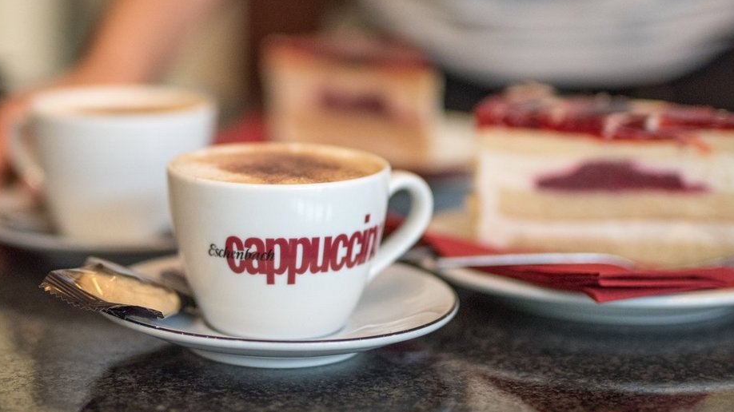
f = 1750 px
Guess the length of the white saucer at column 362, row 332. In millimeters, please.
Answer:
150 millimeters
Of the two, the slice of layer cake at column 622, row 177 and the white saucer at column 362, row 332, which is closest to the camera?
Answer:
The white saucer
